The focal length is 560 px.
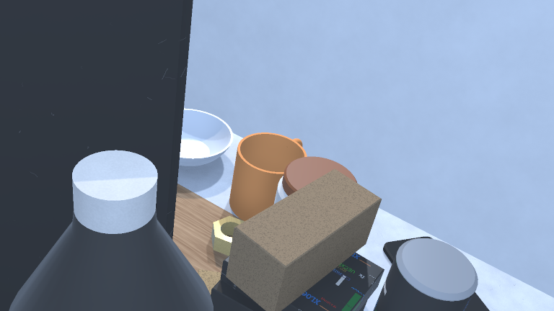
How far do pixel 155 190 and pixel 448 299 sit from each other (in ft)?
1.104

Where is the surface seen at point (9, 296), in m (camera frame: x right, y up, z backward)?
(-0.205, -0.108, -0.435)

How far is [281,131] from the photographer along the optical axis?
108.4 centimetres

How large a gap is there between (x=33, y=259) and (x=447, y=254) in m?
0.346

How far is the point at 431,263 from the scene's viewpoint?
494 millimetres

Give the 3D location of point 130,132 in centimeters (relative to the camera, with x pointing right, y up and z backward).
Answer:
(-9.8, 1.6, -38.0)

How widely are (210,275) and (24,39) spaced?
29.1 centimetres

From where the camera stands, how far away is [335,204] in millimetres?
408

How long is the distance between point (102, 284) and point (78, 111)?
178 millimetres

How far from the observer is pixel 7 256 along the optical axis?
0.411m

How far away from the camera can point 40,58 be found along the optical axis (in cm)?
33.2

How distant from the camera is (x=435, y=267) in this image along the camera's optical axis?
1.611 feet

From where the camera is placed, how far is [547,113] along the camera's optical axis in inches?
31.53

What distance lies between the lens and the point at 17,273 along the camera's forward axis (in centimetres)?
42.4

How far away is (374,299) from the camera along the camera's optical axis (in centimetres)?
59.6

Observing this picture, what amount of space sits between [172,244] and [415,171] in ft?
2.543

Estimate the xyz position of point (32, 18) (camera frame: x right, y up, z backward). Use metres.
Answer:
(-0.136, 0.077, -0.317)
